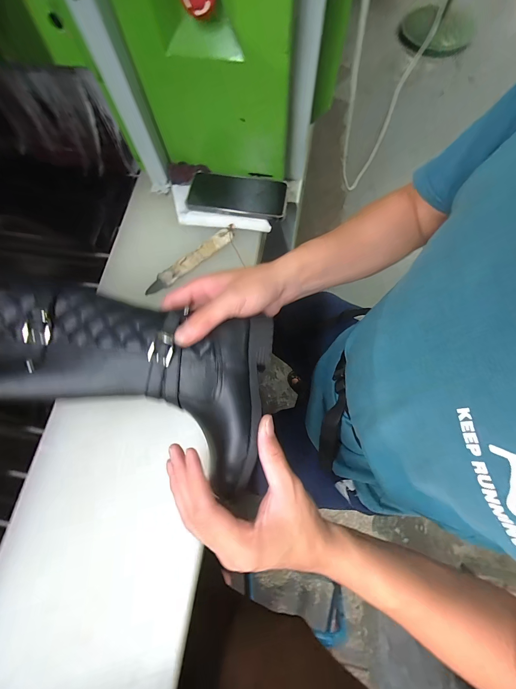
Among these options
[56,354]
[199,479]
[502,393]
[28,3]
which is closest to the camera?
[502,393]

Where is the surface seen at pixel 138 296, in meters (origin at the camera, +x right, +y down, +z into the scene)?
(-0.180, -0.072, 0.424)

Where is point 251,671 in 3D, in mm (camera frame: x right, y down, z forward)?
(-11, 519, 447)

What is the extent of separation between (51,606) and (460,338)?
52.0 centimetres

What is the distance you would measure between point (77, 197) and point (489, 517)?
74.6 centimetres

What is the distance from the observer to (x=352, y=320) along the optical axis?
92.9 cm

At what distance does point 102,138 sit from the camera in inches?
18.91

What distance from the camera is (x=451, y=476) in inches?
8.72

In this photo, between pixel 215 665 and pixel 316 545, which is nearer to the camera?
pixel 316 545

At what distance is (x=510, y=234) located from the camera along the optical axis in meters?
0.190

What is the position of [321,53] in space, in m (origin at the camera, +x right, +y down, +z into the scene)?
(0.083, -0.381, 0.369)

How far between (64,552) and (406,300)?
1.678 ft

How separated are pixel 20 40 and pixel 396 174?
183.4cm

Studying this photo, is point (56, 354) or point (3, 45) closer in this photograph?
point (56, 354)

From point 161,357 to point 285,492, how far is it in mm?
172

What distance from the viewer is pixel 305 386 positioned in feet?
3.288

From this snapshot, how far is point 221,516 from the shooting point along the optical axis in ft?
0.744

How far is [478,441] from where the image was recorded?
0.193m

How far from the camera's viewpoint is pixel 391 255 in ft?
1.241

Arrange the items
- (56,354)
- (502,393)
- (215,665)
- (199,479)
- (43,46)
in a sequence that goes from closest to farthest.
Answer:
(502,393), (199,479), (56,354), (43,46), (215,665)

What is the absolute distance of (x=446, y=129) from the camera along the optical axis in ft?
5.524

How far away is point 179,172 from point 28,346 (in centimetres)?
37.0

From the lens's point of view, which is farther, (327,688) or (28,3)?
(327,688)
